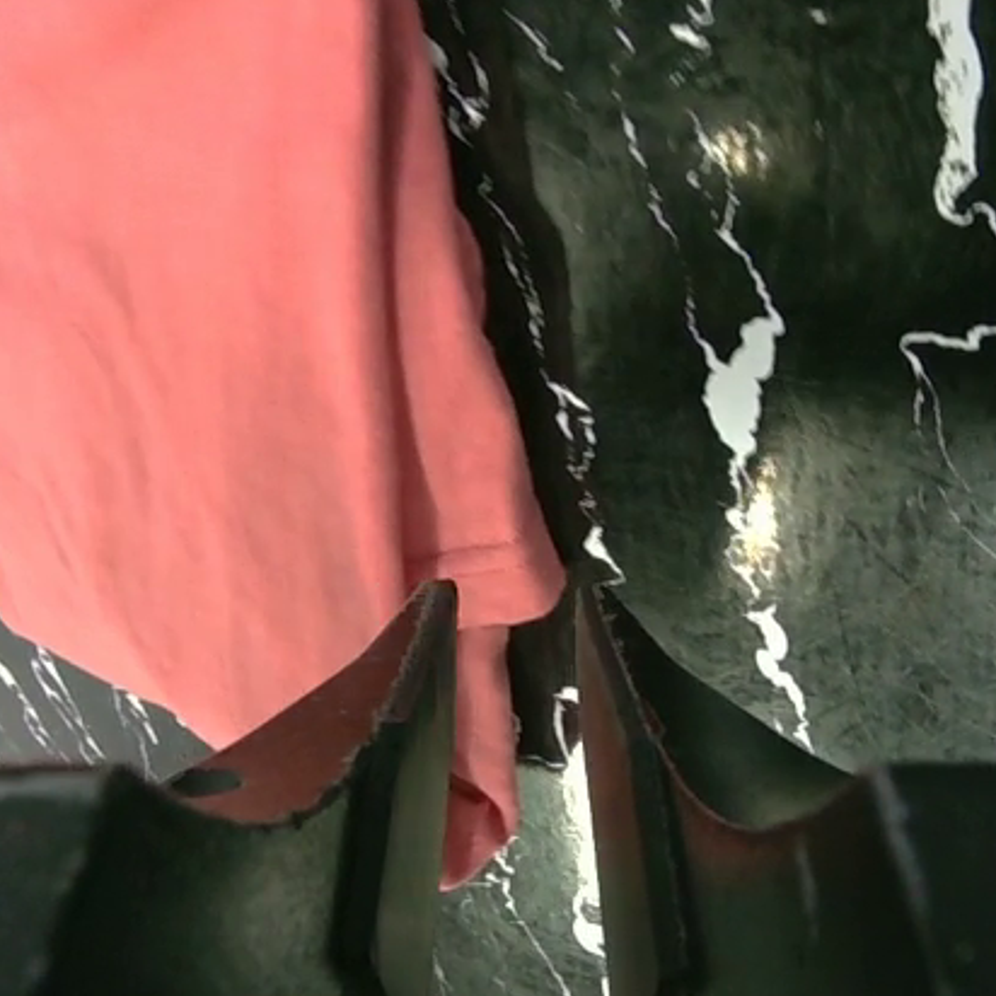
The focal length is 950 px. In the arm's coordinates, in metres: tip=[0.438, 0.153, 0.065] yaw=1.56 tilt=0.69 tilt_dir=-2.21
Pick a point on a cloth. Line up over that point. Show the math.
Cloth: pixel (131, 255)
Where the gripper would land: (667, 471)
Error right in the image ~ -0.122 m
Error up in the image ~ 0.033 m
Image right, in the arm's axes = (cos(yaw), sin(yaw)) = (cos(1.56), sin(1.56)) = (0.011, 1.000)
Image up, in the arm's axes = (-sin(yaw), cos(yaw)) = (-1.000, 0.011)
Move = error right * image right + error up * image up = -0.122 * (0.011, 1.000) + 0.033 * (-1.000, 0.011) = (-0.034, -0.122) m
Target = tip + move = (0.438, 0.153) + (-0.034, -0.122) = (0.404, 0.031) m
Length of the move = sqrt((-0.034)**2 + (-0.122)**2) = 0.127 m
Lined up already (within 0.02 m)? 0.127 >= 0.02, so no
